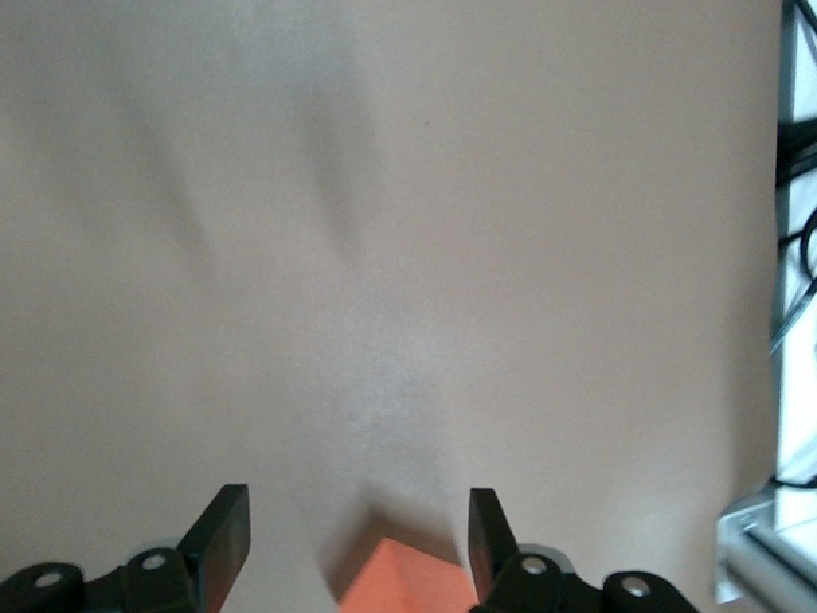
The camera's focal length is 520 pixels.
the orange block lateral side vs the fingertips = Right
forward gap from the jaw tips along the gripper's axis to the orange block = 105 mm
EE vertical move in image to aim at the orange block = Down
